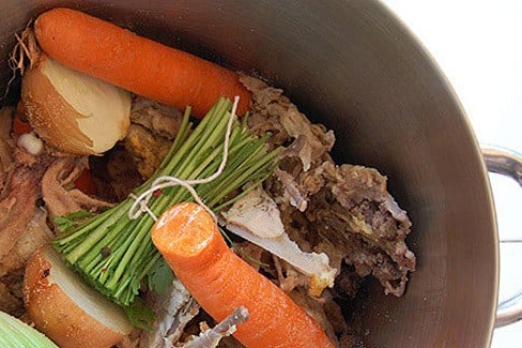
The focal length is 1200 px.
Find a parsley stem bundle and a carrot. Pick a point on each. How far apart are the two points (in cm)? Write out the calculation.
Parsley stem bundle: pixel (185, 161), depth ≈ 58.6 cm
Carrot: pixel (137, 61), depth ≈ 57.6 cm
Gap in the image plane ≈ 5.2 cm
Depth gap = 58.6 - 57.6 = 1.0 cm
Total distance = √(gap in the image plane² + depth gap²) = √(5.2² + 1.0²) = 5.3 cm
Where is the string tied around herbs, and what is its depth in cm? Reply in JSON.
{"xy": [185, 184], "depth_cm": 57.8}
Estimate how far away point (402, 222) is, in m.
0.565
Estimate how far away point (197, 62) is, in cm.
59.0
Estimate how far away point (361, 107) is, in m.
0.575
